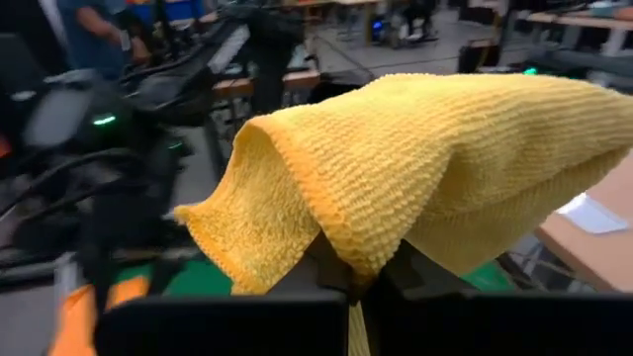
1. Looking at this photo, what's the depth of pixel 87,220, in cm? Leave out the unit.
27.7
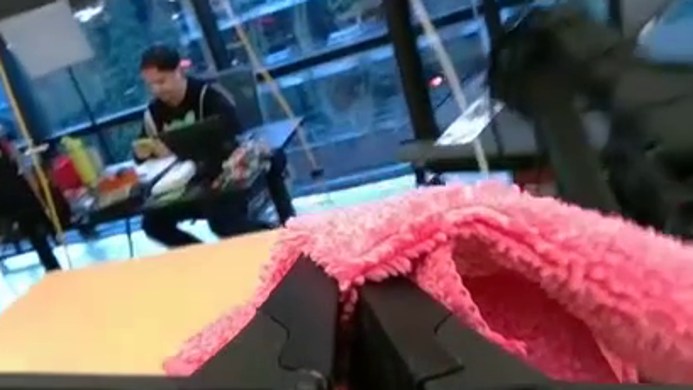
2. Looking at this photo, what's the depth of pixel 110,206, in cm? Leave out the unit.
207.7
